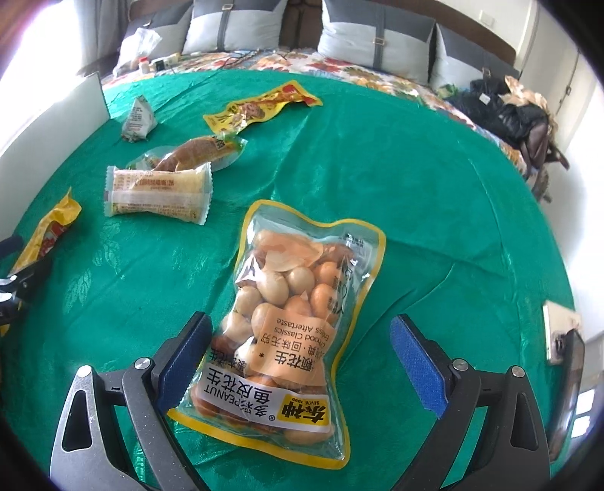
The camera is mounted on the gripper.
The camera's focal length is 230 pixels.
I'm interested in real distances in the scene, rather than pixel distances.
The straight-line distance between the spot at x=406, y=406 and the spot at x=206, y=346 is 11.5 centimeters.
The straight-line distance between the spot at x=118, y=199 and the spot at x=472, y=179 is 39.0 centimeters.
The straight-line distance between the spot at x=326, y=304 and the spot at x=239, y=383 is 5.3 centimeters.
